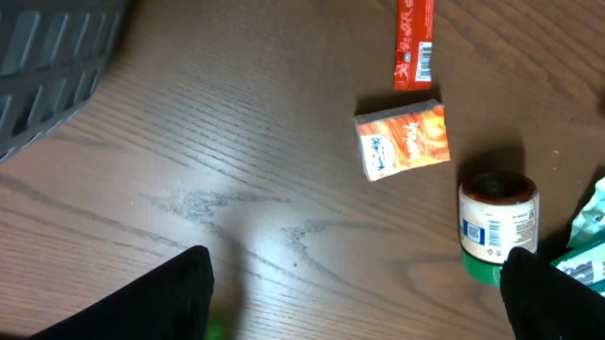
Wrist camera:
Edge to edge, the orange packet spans 0.070 meters.
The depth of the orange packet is 0.293 meters.
